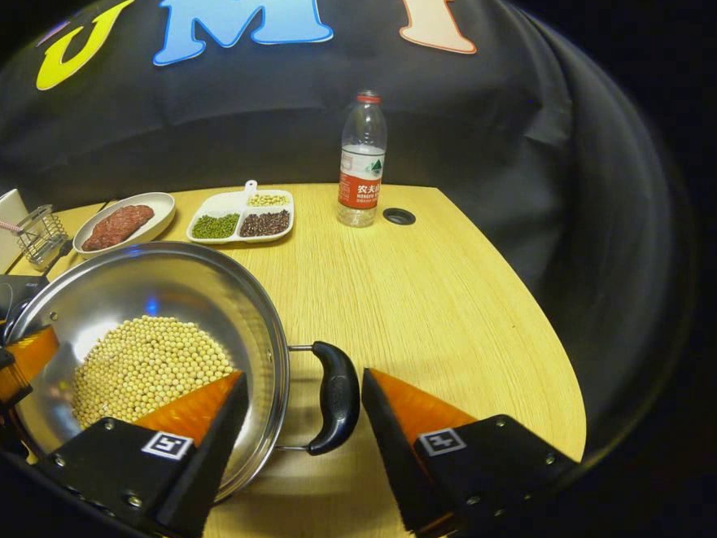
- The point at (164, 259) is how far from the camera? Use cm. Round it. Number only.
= 19
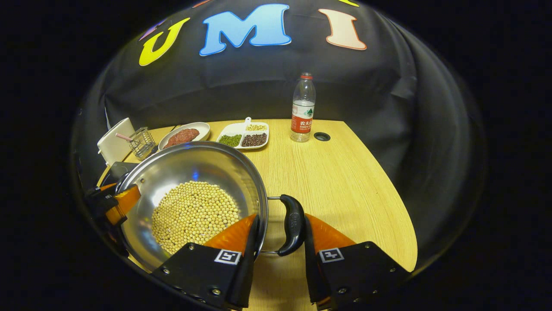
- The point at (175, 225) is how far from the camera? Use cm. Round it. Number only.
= 15
